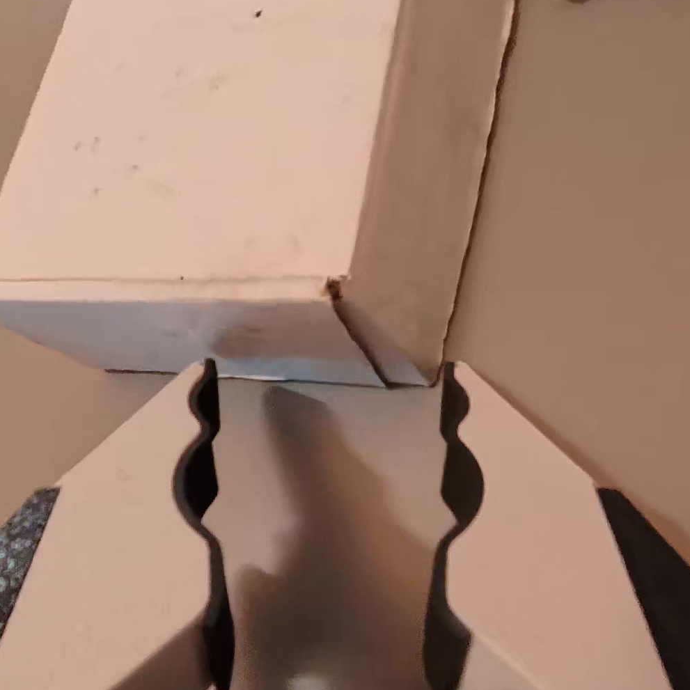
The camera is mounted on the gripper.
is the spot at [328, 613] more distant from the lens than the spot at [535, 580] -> Yes.
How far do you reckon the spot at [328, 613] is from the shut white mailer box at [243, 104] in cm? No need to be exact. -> In the real scene, the spot at [328, 613] and the shut white mailer box at [243, 104] are separated by 13 cm, point to point.
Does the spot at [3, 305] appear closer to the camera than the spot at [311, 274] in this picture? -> No.
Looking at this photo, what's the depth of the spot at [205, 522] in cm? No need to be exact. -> The distance between the lens and the spot at [205, 522] is 16 cm.
